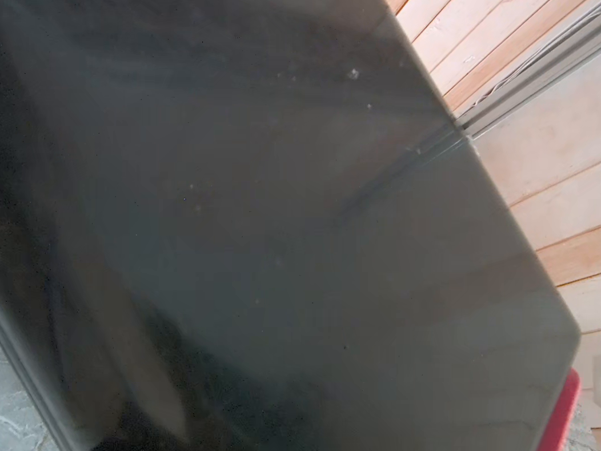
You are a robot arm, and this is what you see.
Question: Distance of the spot at pixel <69, 60> from the lens?
A. 4.6 cm
B. 9.3 cm
C. 19.0 cm
Answer: B

Question: what is distance between the spot at pixel <133, 102> and the spot at pixel <112, 122>
[cm]
Answer: 0.9 cm

Question: Range to the spot at pixel <72, 138>?
A. 17.8 cm
B. 8.7 cm
C. 36.5 cm
Answer: B

Question: which of the spot at pixel <53, 59> and the spot at pixel <465, 375> does the camera see from farther away
A. the spot at pixel <465, 375>
B. the spot at pixel <53, 59>
Answer: A

Question: distance camera the spot at pixel <112, 122>
A. 4.9 cm
B. 9.4 cm
C. 18.2 cm
Answer: B

